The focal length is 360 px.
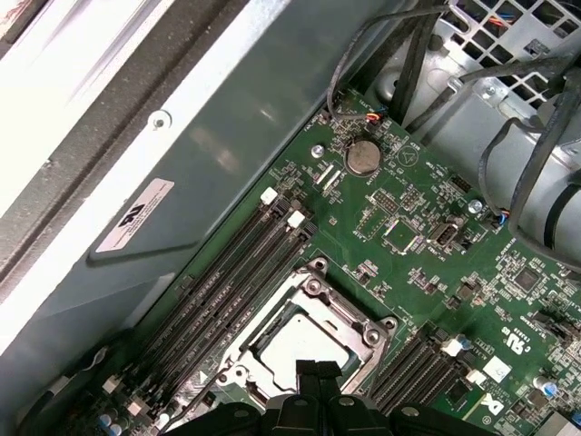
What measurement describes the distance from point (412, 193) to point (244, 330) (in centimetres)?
13.3

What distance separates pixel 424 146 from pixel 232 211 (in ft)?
0.406

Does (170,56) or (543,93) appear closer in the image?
(170,56)

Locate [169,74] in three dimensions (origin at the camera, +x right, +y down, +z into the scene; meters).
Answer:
(-0.025, -0.031, 0.075)

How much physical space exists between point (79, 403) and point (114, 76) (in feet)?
0.776

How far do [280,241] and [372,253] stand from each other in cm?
5.7

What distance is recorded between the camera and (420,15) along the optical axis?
22.0cm

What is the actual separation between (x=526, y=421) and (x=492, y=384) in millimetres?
30

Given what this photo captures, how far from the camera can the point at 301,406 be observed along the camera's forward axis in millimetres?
101

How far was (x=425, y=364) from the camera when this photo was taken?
8.36 inches

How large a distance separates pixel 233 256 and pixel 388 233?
0.096 m

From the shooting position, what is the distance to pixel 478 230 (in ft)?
0.707

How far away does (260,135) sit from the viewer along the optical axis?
17.1 centimetres

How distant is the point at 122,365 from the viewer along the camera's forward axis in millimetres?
225

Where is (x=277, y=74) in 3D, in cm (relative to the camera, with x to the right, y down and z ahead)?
(-0.5, -5.5, 13.2)

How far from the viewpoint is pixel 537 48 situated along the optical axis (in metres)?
0.181

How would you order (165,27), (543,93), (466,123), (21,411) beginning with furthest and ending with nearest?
(466,123)
(543,93)
(21,411)
(165,27)

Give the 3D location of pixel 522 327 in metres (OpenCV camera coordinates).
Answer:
(0.140, 0.063, 0.214)

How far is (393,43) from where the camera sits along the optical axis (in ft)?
0.760

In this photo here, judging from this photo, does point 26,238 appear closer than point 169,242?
Yes

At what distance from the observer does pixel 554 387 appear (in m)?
0.204

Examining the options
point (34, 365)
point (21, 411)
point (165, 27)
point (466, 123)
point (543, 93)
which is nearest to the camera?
point (165, 27)

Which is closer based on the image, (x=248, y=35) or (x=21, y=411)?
(x=248, y=35)
